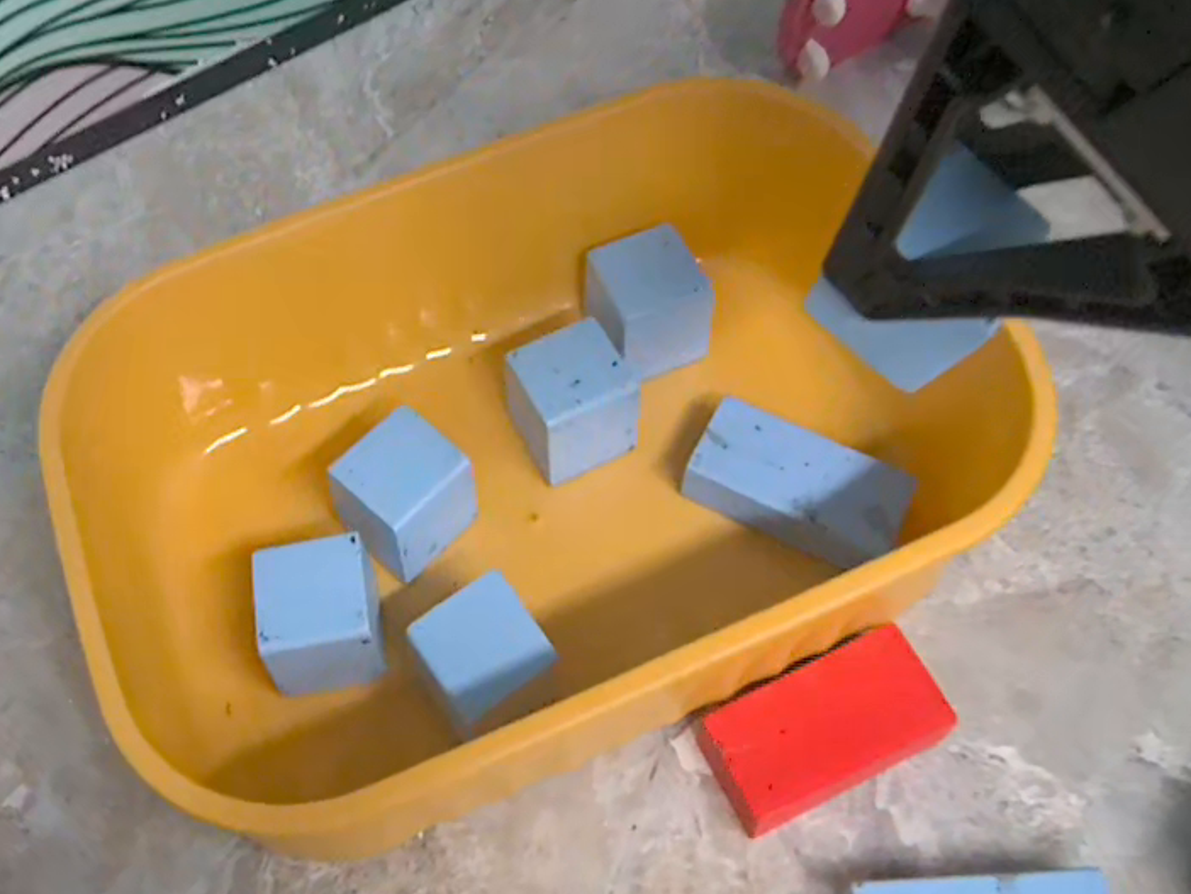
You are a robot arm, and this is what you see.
the blue cube at pixel (408, 491) width, estimated: 3.6 cm
object width the blue brick at pixel (316, 589): 3.3 cm
depth of the blue brick at pixel (316, 589): 30.7 cm
the blue cube at pixel (408, 491) depth: 32.1 cm
